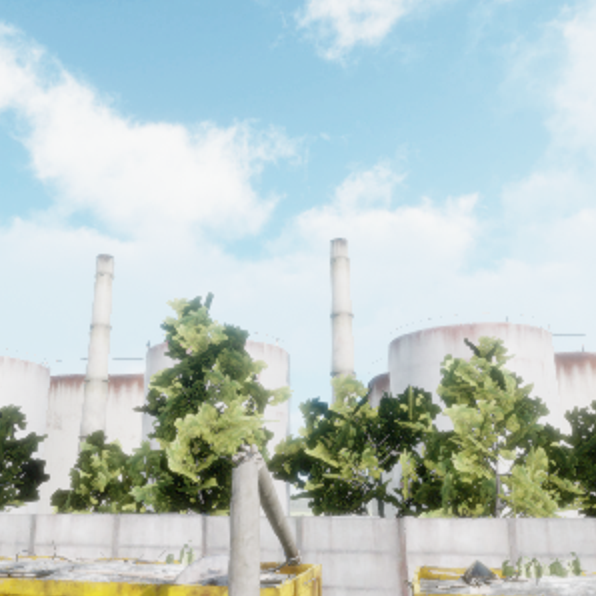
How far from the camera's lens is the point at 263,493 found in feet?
32.7

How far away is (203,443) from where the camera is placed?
20.8m

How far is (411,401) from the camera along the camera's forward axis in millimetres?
23122

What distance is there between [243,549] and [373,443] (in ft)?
56.7

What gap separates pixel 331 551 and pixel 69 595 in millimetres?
8321

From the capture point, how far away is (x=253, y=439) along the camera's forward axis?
849 inches

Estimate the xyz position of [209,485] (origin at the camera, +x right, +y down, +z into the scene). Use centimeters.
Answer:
(-287, 604, 1980)

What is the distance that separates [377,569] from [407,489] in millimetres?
5840

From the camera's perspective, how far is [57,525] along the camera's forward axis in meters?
19.6

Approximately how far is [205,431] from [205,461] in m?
1.70

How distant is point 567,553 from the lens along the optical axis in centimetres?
1704

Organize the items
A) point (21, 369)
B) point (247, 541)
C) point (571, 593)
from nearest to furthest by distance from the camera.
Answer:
point (247, 541), point (571, 593), point (21, 369)

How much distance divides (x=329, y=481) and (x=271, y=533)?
18.1 feet

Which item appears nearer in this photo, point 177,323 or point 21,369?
point 177,323

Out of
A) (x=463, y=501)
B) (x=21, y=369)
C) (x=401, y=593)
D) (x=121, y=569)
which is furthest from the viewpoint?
(x=21, y=369)

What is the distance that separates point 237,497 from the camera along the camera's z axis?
29.7 feet

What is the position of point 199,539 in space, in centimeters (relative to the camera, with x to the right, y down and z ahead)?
(-303, 737, 1876)

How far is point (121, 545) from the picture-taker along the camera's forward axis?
62.7 ft

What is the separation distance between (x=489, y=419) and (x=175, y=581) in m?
11.4

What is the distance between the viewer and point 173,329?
2325 centimetres

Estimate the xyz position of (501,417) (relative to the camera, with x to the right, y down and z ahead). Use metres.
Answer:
(6.20, 3.82, 20.05)

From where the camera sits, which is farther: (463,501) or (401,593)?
(463,501)

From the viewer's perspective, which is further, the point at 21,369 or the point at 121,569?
the point at 21,369
